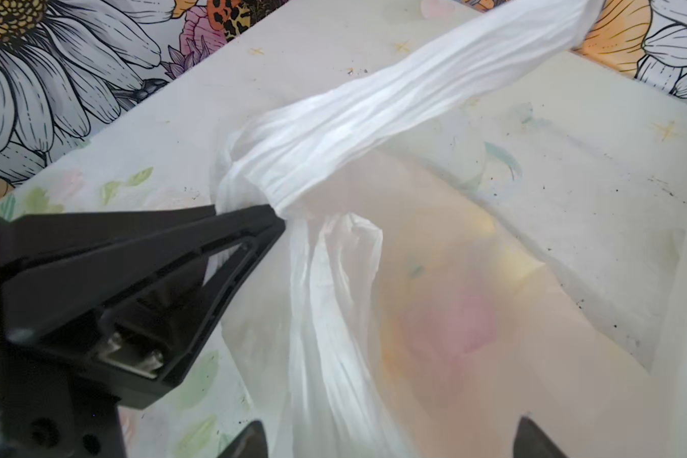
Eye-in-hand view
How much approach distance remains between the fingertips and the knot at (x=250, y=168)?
roughly 60 mm
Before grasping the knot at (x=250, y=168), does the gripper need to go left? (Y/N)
Y
